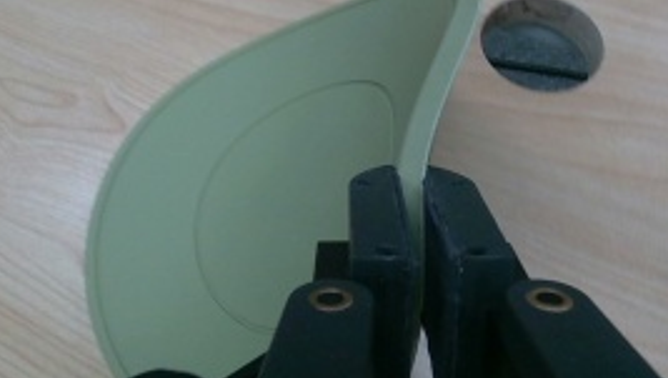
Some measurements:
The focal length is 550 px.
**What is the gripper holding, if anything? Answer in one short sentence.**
The gripper is holding a green plate by its rim.

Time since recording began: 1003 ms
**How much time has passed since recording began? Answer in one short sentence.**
1003 ms have passed since recording began.

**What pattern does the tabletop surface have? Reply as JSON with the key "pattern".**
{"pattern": "wood grain"}

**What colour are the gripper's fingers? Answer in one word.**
Black

**Give me the depth of the counter at column 18, row 28. Report lengths in metres.**
0.234

**So how far away from us is point column 659, row 281 in this picture (metres)?**
0.176

**Is point column 11, row 324 more than 0.3 m from where the picture was taken? True or false?**
False

